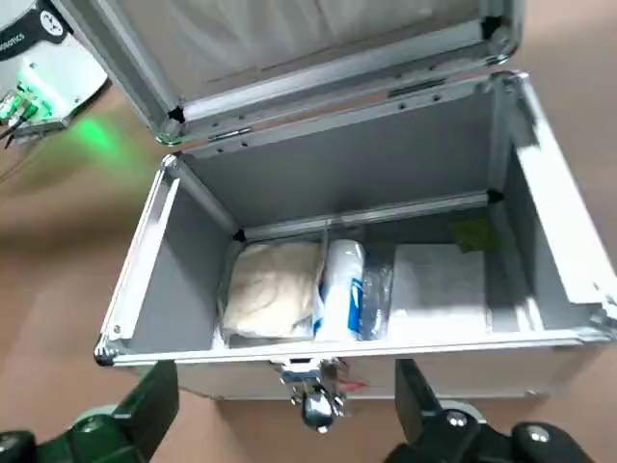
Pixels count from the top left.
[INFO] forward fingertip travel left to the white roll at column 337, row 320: 107 mm
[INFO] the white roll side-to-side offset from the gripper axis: right 28 mm
